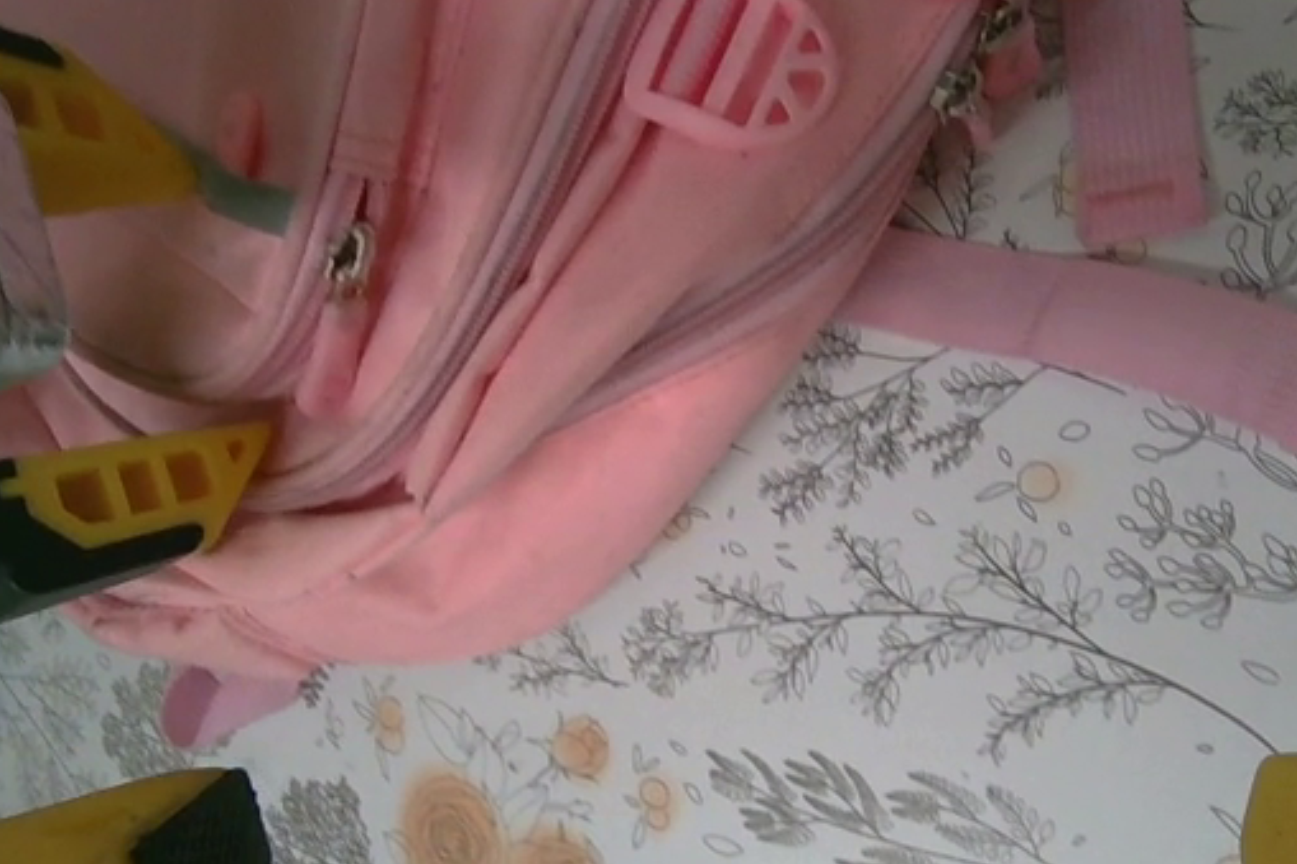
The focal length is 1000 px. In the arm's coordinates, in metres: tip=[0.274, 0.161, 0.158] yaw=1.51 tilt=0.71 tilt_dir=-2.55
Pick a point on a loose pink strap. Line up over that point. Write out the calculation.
Loose pink strap: at (1114, 317)
Where the gripper would land: (1049, 645)
Offset right in the picture: about 0.019 m
Offset up in the picture: about 0.072 m
Picture right, in the arm's axes = (cos(yaw), sin(yaw)) = (cos(1.51), sin(1.51)) = (0.061, 0.998)
Picture up, in the arm's axes = (-sin(yaw), cos(yaw)) = (-0.998, 0.061)
Move = offset right * picture right + offset up * picture up = 0.019 * (0.061, 0.998) + 0.072 * (-0.998, 0.061) = (-0.071, 0.023) m
New position = tip + move = (0.274, 0.161) + (-0.071, 0.023) = (0.203, 0.184) m
Distance to move = sqrt((-0.071)^2 + 0.023^2) = 0.075 m
Lined up to begin with (within 0.02 m)? 0.075 >= 0.02, so no
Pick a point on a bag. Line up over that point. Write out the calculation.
Bag: at (503, 100)
Where the gripper would land: (1049, 645)
Offset right in the picture: about -0.083 m
Offset up in the picture: about 0.112 m
Picture right, in the arm's axes = (cos(yaw), sin(yaw)) = (cos(1.51), sin(1.51)) = (0.061, 0.998)
Picture up, in the arm's axes = (-sin(yaw), cos(yaw)) = (-0.998, 0.061)
Move = offset right * picture right + offset up * picture up = -0.083 * (0.061, 0.998) + 0.112 * (-0.998, 0.061) = (-0.117, -0.076) m
New position = tip + move = (0.274, 0.161) + (-0.117, -0.076) = (0.157, 0.085) m
Distance to move = sqrt((-0.117)^2 + (-0.076)^2) = 0.140 m
Lined up to begin with (within 0.02 m)? 0.140 >= 0.02, so no
